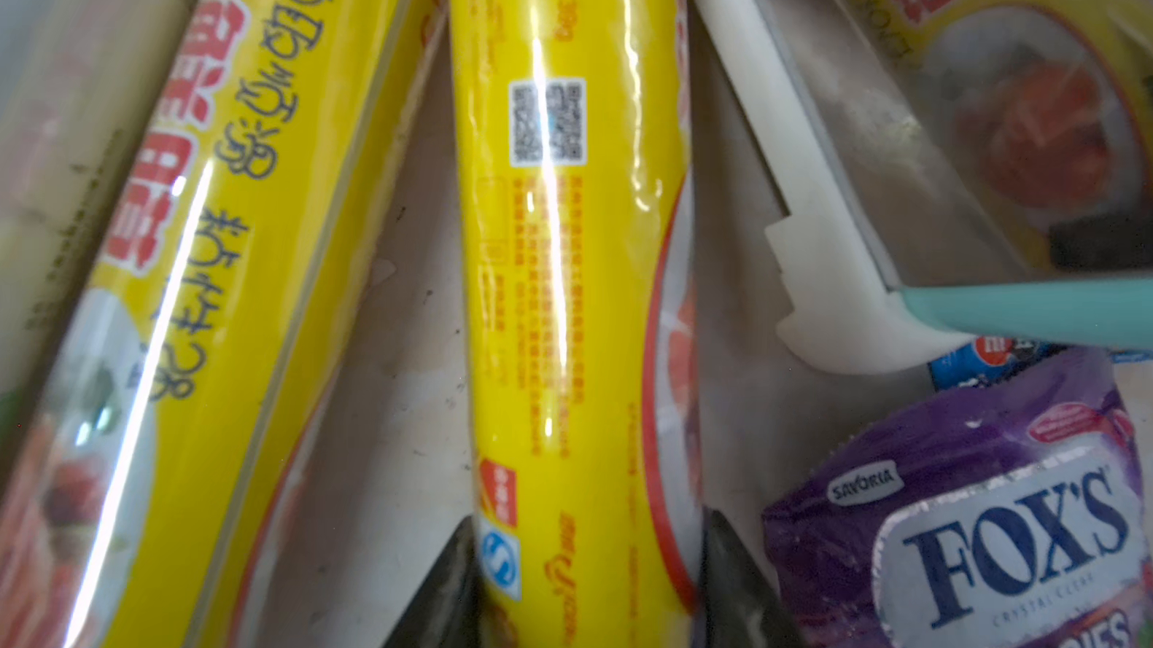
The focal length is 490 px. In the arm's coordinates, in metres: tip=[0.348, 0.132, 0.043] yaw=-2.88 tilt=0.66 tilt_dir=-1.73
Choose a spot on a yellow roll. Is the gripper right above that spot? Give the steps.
Yellow roll: pixel (562, 182)
Where the gripper would land: (591, 541)
Gap right in the image: about -0.015 m
Gap up in the image: about 0.058 m
Image right, in the arm's axes = (cos(yaw), sin(yaw)) = (cos(-2.88), sin(-2.88)) = (-0.966, -0.259)
Image up, in the arm's axes = (-sin(yaw), cos(yaw)) = (0.259, -0.966)
Move = gap right * image right + gap up * image up = -0.015 * (-0.966, -0.259) + 0.058 * (0.259, -0.966) = (0.030, -0.052) m
Goal = tip + move = (0.348, 0.132) + (0.030, -0.052) = (0.378, 0.080) m
Distance to move = sqrt(0.030^2 + (-0.052)^2) = 0.060 m
Lined up (within 0.02 m)? 0.060 >= 0.02, so no
